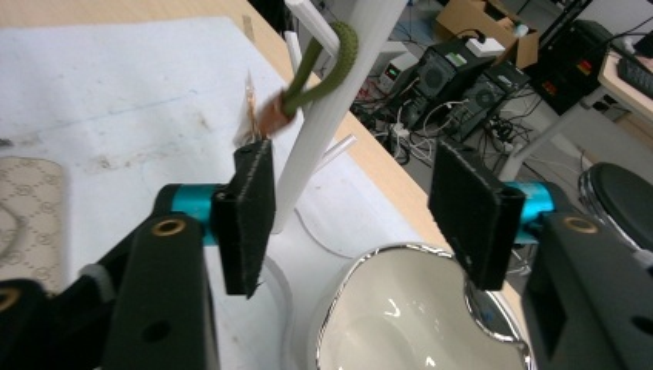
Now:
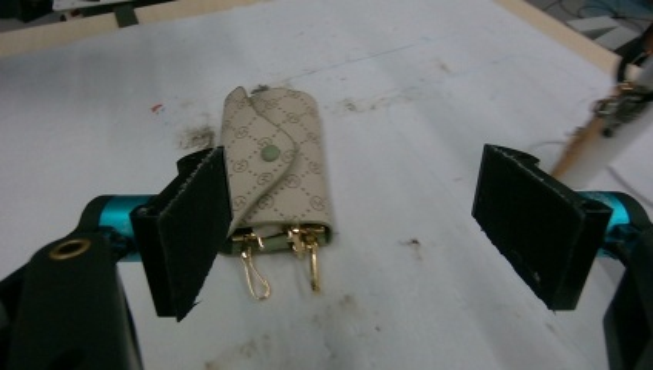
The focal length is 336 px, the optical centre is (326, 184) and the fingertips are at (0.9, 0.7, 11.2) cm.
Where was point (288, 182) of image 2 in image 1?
[9, 259]
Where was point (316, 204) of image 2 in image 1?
[40, 275]
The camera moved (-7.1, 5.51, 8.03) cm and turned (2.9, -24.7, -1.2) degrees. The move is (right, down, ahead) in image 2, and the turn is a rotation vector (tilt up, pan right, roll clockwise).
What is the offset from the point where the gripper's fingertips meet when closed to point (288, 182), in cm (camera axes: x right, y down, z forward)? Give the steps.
Same point in image 1: (9, 259)
Lens distortion: small
With the camera's turn undone = (9, 259) rotated by (-2.9, 24.7, 1.2) degrees = (210, 254)
Parallax in x = 210 - 288 = -78 px
Pixels from centre = 210 - 326 = -116 px
Depth = (focal length * move right - pixels from centre * move ahead) / parallax = (336 * (-7.1) - (-116) * 8.03) / (-78) = (-2385.6 - (-931.48)) / (-78) = -1454.12 / (-78) = 18.6 cm
Right of the camera = (x - centre x) * depth / focal length = (288 - 326) * 18.6 / 336 = -2.1 cm
Down from the camera = (y - centre y) * depth / focal length = (182 - 184) * 18.6 / 336 = -0.1 cm
From the fingertips = (right, down, depth) - fingertips = (-2.1, -0.1, 18.6) - (0.9, 0.7, 11.2) = (-3.0, -0.8, 7.4) cm
Between the fingers? no
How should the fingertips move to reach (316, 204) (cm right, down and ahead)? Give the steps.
Same point in image 1: (40, 275)
Lens distortion: small
With the camera's turn undone = (40, 275) rotated by (-2.9, 24.7, 1.2) degrees = (228, 269)
Parallax in x = 228 - 316 = -88 px
Pixels from centre = 228 - 326 = -98 px
Depth = (focal length * move right - pixels from centre * move ahead) / parallax = (336 * (-7.1) - (-98) * 8.03) / (-88) = (-2385.6 - (-786.94)) / (-88) = -1598.66 / (-88) = 18.2 cm
Right of the camera = (x - centre x) * depth / focal length = (316 - 326) * 18.2 / 336 = -0.5 cm
Down from the camera = (y - centre y) * depth / focal length = (204 - 184) * 18.2 / 336 = 1.1 cm
From the fingertips = (right, down, depth) - fingertips = (-0.5, 1.1, 18.2) - (0.9, 0.7, 11.2) = (-1.4, 0.4, 7.0) cm
Between the fingers? no
